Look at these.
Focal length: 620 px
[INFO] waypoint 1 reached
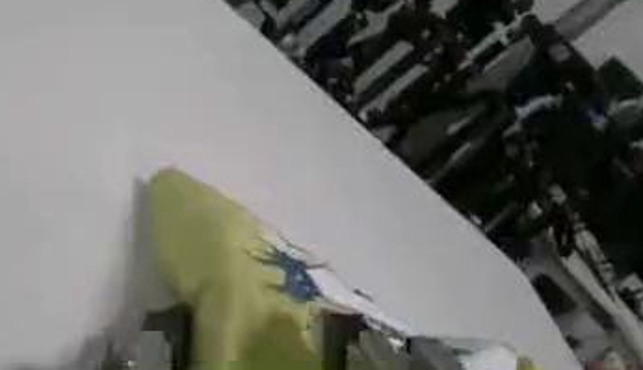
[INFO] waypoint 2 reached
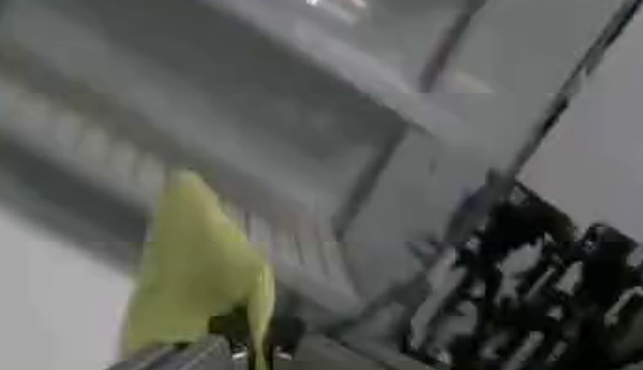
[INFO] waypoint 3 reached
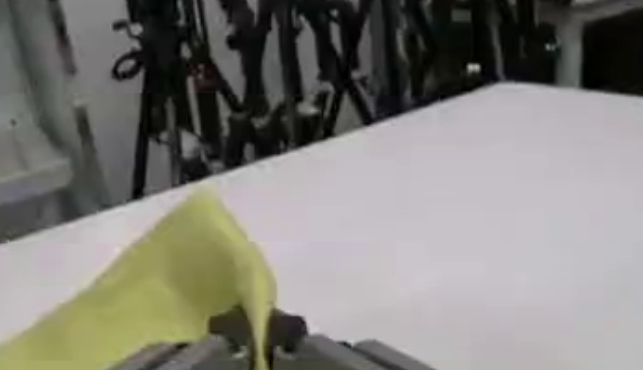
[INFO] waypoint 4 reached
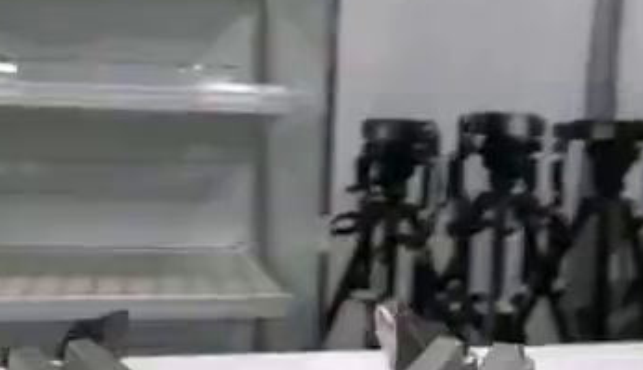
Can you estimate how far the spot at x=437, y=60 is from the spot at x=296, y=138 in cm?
Approximately 80.1 cm.
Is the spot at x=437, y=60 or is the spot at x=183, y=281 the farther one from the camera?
It would be the spot at x=437, y=60.
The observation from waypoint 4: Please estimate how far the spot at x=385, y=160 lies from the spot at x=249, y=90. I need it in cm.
It comes to 36.3 cm.
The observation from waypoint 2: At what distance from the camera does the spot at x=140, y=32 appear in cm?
Somewhere near 128.8 cm.
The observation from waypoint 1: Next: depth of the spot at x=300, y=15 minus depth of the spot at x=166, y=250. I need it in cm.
Roughly 89.6 cm.
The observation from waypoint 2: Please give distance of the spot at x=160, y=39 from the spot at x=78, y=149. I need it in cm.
It comes to 40.3 cm.
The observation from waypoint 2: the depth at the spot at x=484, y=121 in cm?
It's roughly 113.7 cm from the lens.
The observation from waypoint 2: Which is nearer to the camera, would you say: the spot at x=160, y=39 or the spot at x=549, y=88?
It's the spot at x=549, y=88.
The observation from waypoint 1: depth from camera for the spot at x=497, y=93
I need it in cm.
The spot at x=497, y=93 sits about 149.1 cm away.
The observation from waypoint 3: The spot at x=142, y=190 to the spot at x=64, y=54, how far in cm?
I get 58.1 cm.
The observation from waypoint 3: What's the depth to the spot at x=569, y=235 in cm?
That's 41.5 cm.
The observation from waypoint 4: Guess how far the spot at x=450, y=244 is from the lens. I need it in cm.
Its depth is about 139.0 cm.
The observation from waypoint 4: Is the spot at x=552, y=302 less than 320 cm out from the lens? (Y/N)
Y
